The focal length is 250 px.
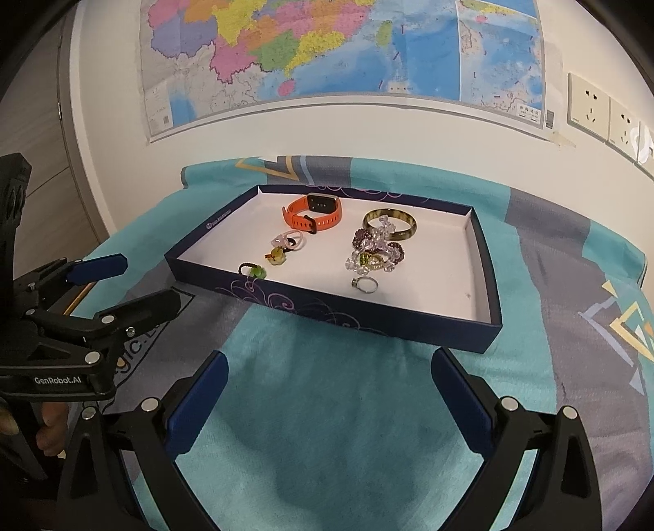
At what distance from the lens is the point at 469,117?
0.259 m

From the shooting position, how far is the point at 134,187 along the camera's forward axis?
69.7 centimetres

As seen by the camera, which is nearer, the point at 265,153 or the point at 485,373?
the point at 485,373

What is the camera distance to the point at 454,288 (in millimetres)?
202

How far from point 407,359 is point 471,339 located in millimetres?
46

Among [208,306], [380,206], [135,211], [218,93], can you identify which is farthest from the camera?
[135,211]

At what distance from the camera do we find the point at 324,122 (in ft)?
1.166

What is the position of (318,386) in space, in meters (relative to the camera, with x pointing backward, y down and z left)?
(-0.148, 0.066, 0.006)

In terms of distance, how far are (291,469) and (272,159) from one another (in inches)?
18.25

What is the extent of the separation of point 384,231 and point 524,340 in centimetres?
17.2

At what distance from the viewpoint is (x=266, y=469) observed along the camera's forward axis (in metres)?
0.108

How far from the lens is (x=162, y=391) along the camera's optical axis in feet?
0.466

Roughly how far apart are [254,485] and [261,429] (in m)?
0.036

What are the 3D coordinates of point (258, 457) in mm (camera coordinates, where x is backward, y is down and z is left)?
(-113, 99, 40)

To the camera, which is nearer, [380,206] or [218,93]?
[380,206]

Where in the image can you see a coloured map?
[327,53]

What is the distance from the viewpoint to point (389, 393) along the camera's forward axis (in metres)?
0.141

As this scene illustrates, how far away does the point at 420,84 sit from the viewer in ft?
0.845
